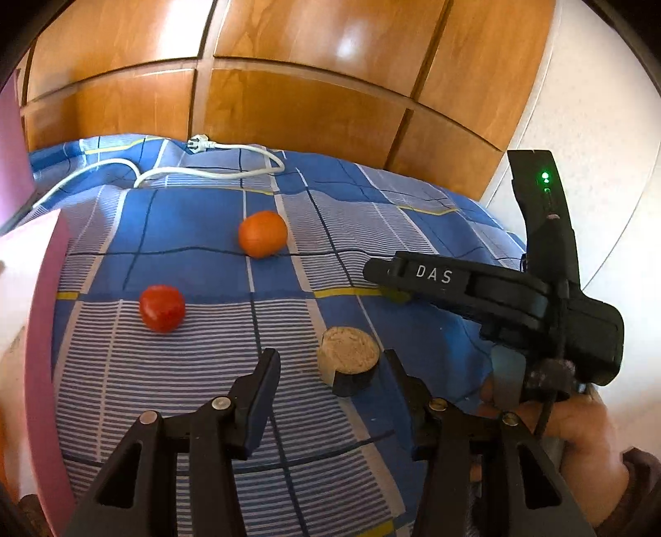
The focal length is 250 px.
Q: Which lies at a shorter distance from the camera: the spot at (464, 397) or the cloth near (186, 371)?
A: cloth near (186, 371)
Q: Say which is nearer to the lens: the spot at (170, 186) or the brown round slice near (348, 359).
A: brown round slice near (348, 359)
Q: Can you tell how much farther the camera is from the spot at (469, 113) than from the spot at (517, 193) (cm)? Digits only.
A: 32.5
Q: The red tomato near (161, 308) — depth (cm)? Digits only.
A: 11.7
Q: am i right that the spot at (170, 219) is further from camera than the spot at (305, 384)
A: yes
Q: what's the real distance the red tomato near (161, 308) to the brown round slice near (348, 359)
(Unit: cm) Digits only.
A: 10.3
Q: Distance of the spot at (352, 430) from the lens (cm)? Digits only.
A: 11.6
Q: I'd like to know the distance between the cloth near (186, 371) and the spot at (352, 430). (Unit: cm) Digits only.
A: 9.3
